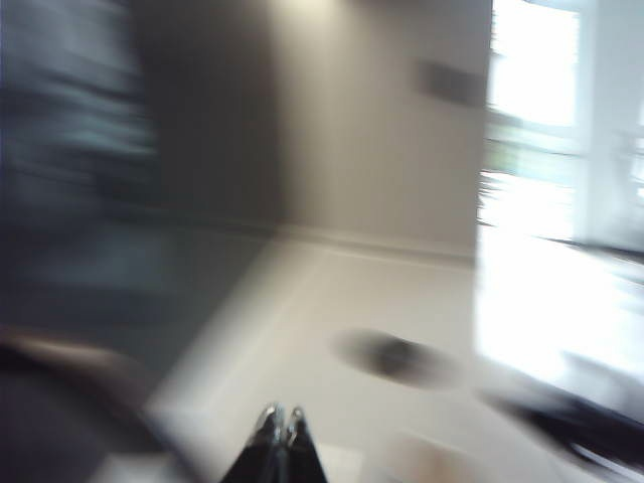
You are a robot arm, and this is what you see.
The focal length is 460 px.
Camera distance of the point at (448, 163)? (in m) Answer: From the viewpoint of this photo, the point at (448, 163) is 1.32 meters away.
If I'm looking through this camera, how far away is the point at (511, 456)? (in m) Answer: From the lens, the point at (511, 456) is about 0.68 meters away.
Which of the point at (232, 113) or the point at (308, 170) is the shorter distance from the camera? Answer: Looking at the point at (232, 113) and the point at (308, 170), the camera sits closer to the point at (232, 113).
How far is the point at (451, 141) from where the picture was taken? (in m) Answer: The estimated depth of the point at (451, 141) from the camera is 1.30 meters.
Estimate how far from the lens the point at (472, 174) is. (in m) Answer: From the lens, the point at (472, 174) is about 1.32 meters away.
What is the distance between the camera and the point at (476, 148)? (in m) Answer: From where the picture was taken, the point at (476, 148) is about 1.29 meters away.
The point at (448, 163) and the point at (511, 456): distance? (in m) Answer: Going straight from the point at (448, 163) to the point at (511, 456) covers 0.84 meters.
